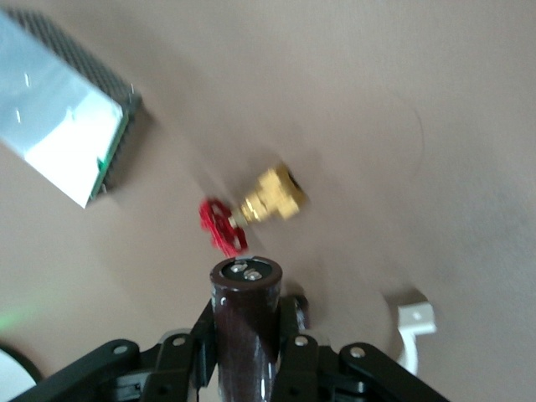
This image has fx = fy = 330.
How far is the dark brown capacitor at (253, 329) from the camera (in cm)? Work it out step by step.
Physical size ~ 2.5 cm
Edges: (216, 329), (277, 329)
Apparent size = 277 - 216 = 61 px
Distance from the camera = focal length * physical size / apparent size = 330 * 2.5 / 61 = 13.5 cm
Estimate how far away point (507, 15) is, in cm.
18.1
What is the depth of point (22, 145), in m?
0.265
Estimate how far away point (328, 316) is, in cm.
29.2
